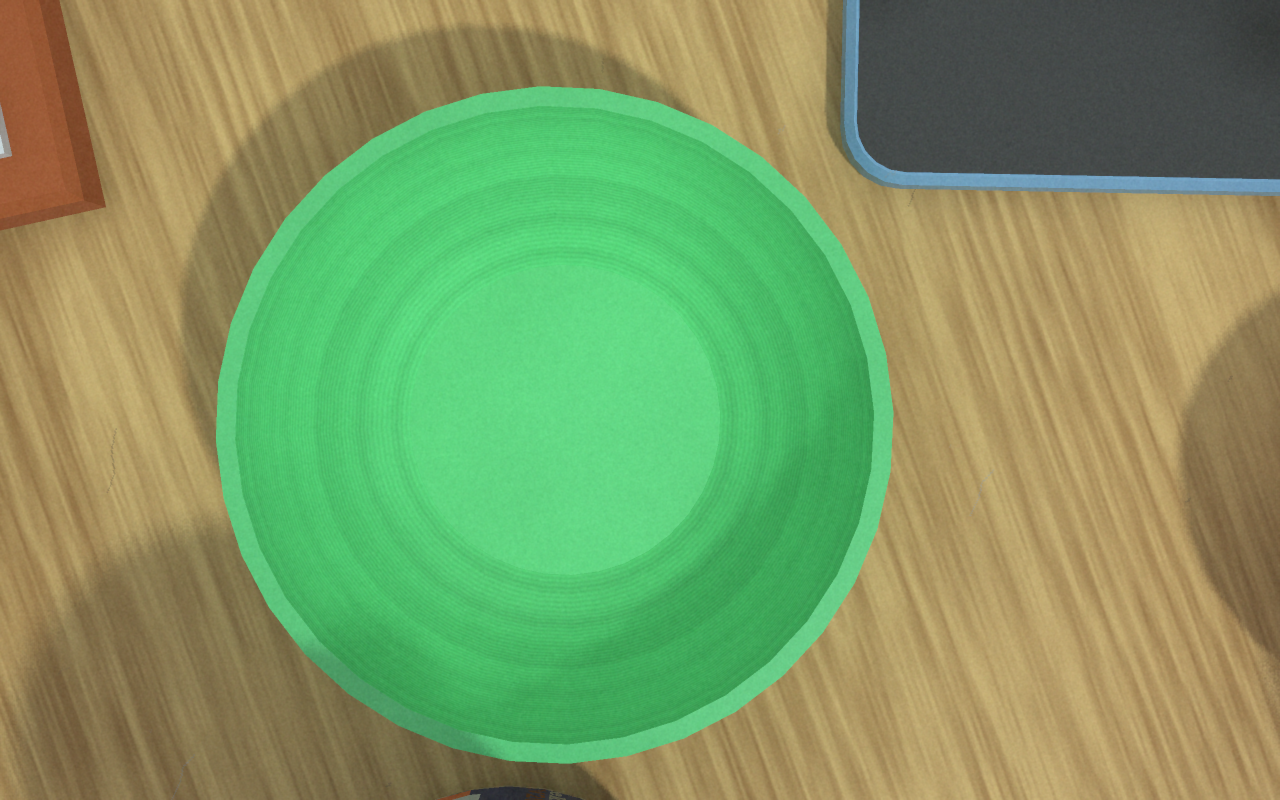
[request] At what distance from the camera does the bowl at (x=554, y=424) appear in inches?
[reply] 9.9
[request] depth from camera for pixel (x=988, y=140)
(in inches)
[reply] 9.7
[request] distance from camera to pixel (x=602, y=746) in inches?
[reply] 8.7
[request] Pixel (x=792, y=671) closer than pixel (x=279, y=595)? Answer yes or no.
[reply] No
